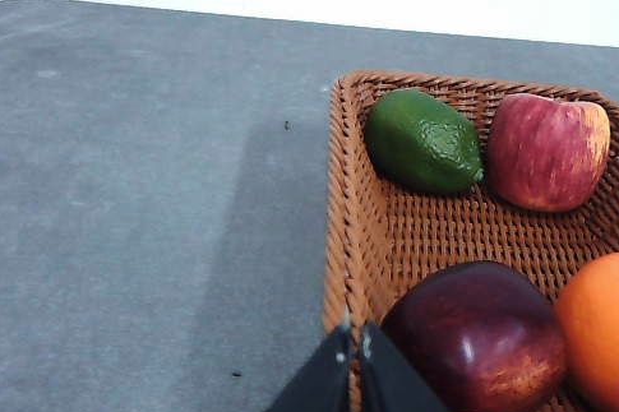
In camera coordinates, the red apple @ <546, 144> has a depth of 13.0 inches.
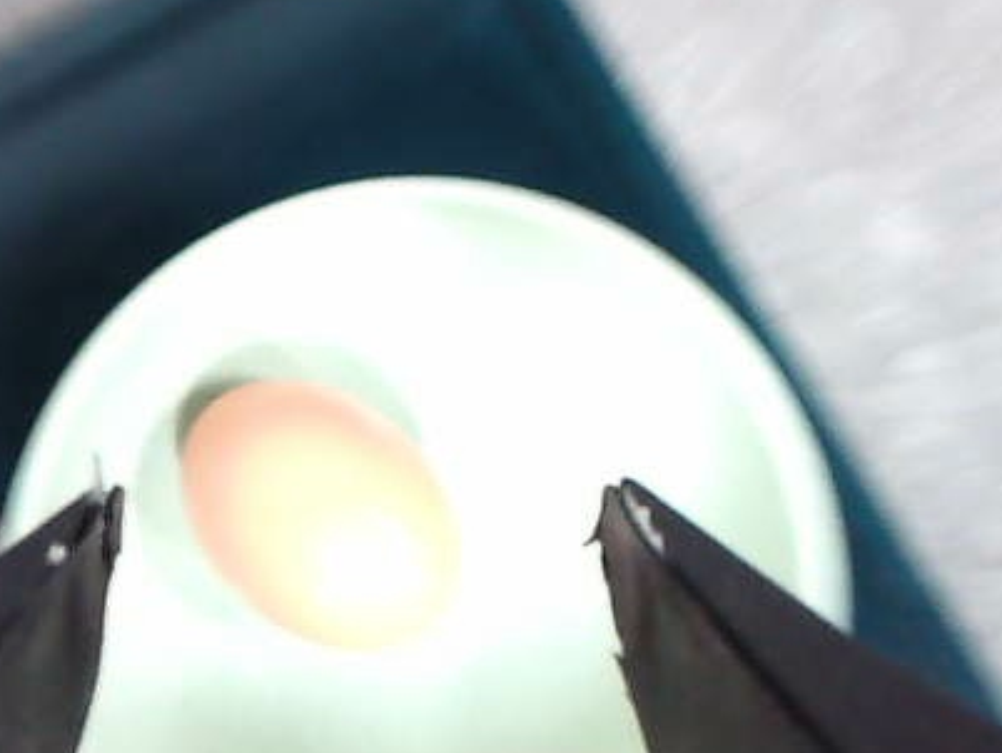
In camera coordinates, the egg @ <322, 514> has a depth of 9.3 inches.
